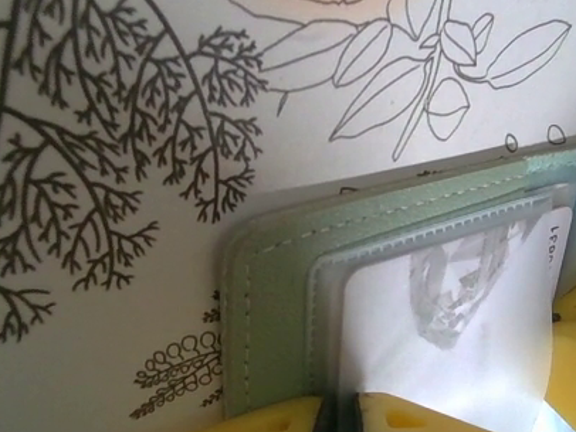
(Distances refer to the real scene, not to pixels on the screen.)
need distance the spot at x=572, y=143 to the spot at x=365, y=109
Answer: 54 millimetres.
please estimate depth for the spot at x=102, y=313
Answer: 68 millimetres.
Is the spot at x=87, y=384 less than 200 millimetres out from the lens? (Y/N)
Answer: Y.
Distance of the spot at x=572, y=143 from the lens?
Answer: 106 millimetres.
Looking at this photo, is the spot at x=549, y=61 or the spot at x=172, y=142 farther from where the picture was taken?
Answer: The spot at x=549, y=61.
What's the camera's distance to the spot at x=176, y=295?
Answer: 72 millimetres.
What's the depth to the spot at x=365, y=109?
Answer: 76 millimetres.
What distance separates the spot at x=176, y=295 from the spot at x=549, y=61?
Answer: 73 millimetres.
